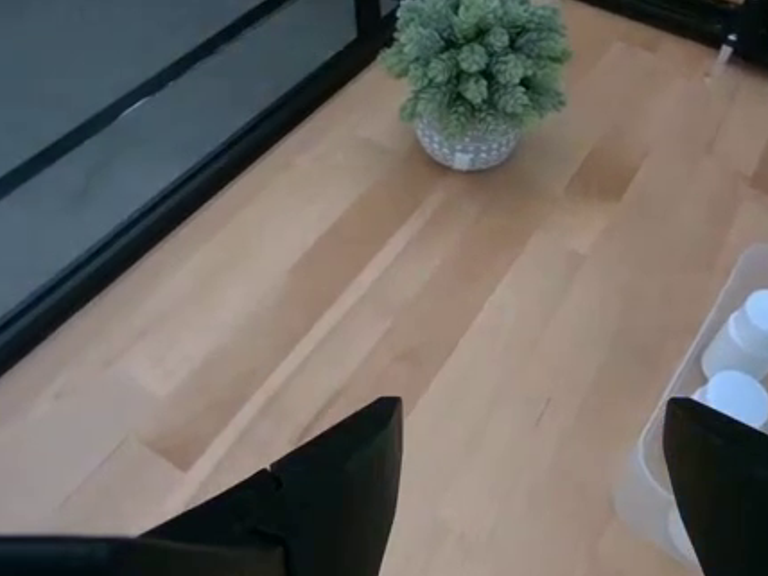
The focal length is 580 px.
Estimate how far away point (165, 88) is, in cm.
203.8
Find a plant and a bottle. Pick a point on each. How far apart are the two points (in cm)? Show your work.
Plant: at (480, 52), depth ≈ 42.0 cm
Bottle: at (754, 340), depth ≈ 36.3 cm
Difference in the image plane ≈ 26.9 cm
Depth difference = 42.0 - 36.3 = 5.7 cm
Total distance = √(difference in the image plane² + depth difference²) = √(26.9² + 5.7²) = 27.5 cm
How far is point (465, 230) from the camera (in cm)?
48.8
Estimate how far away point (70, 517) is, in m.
0.34
